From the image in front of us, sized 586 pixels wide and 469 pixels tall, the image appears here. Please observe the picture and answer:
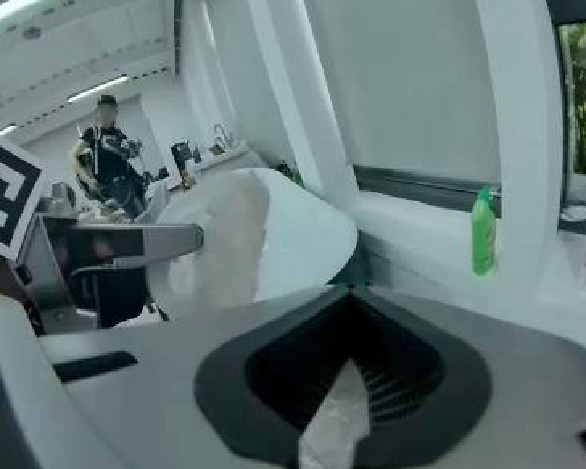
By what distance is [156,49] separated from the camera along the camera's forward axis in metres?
3.244

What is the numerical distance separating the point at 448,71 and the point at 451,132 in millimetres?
173

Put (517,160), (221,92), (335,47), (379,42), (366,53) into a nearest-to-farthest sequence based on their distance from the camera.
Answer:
(517,160), (379,42), (366,53), (335,47), (221,92)

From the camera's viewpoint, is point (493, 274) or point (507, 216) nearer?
point (507, 216)

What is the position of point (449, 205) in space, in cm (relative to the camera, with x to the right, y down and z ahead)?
(57.6, -8.5, 77.9)

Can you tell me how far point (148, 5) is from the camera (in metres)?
2.034

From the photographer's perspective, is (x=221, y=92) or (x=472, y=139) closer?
(x=472, y=139)

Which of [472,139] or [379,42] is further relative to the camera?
[379,42]

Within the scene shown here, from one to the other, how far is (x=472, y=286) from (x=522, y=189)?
33.2 centimetres

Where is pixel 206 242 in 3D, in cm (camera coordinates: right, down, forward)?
(-7.4, 0.8, 21.4)

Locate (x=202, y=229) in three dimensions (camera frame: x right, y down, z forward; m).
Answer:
(-0.078, -0.002, 0.212)

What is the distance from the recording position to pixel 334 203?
114.8 cm

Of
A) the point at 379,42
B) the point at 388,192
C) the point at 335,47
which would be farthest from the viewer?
the point at 388,192

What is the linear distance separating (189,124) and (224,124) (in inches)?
102.76

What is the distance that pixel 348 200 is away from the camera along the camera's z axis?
1.169 metres

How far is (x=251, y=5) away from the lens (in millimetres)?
809

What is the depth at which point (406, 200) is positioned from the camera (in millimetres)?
974

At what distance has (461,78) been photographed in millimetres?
420

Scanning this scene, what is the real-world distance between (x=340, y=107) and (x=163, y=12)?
3359mm

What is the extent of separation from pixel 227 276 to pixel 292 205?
999mm

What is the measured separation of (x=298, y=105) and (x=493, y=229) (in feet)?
2.781

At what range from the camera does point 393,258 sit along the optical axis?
0.828m

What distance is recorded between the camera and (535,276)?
371 millimetres
